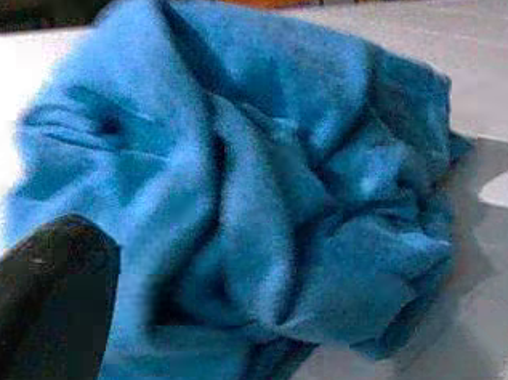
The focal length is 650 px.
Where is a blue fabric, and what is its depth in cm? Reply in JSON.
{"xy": [260, 156], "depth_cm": 17.5}
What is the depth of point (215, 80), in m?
0.216
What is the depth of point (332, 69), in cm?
22.3
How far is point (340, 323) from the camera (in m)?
0.178
